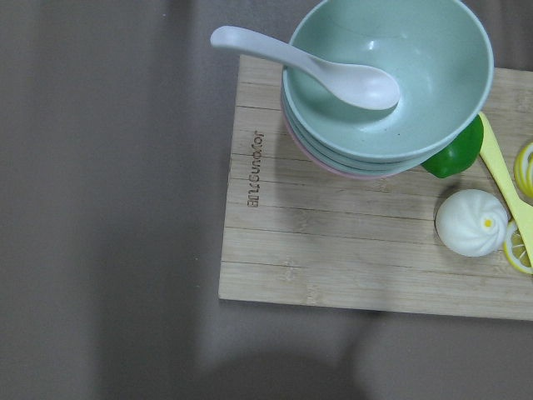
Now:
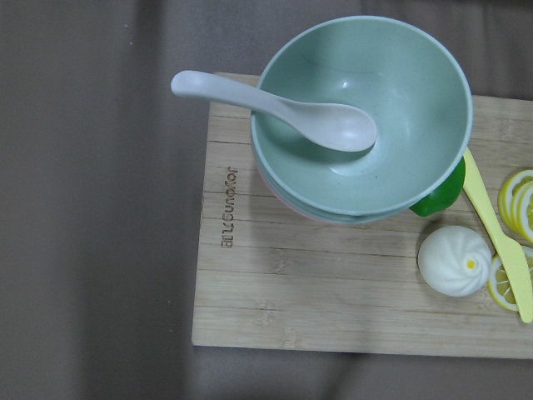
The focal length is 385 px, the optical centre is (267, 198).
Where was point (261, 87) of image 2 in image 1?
[293, 44]
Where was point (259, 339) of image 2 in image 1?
[282, 294]
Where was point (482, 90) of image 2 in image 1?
[500, 63]
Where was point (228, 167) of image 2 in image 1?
[255, 131]
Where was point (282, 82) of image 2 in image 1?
[311, 42]
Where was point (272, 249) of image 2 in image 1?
[296, 209]
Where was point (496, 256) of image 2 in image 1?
[512, 220]
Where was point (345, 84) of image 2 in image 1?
[370, 47]
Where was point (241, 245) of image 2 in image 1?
[266, 205]
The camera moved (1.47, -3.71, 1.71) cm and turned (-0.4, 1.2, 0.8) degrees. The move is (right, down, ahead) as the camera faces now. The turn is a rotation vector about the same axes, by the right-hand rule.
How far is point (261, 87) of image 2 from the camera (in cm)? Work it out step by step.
Match in image 1: (293, 44)
Lens distortion: small
Without the rotation = (293, 44) rotated by (0.4, -1.2, -0.8) degrees = (283, 41)
Disparity in y = 41 - 87 = -46 px
Pixels from centre = 41 - 198 = -157 px
Depth = (focal length × move down - pixels from centre × move ahead) / disparity = (385 × (-3.71) - (-157) × 1.71) / (-46) = (-1428.35 - (-268.47)) / (-46) = -1159.88 / (-46) = 25.2 cm
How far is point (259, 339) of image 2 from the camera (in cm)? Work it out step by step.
Match in image 1: (282, 294)
Lens distortion: small
Without the rotation = (282, 294) rotated by (0.4, -1.2, -0.8) degrees = (275, 291)
Disparity in y = 291 - 339 = -48 px
Pixels from centre = 291 - 198 = 93 px
Depth = (focal length × move down - pixels from centre × move ahead) / disparity = (385 × (-3.71) - 93 × 1.71) / (-48) = (-1428.35 - 159.03) / (-48) = -1587.38 / (-48) = 33.1 cm
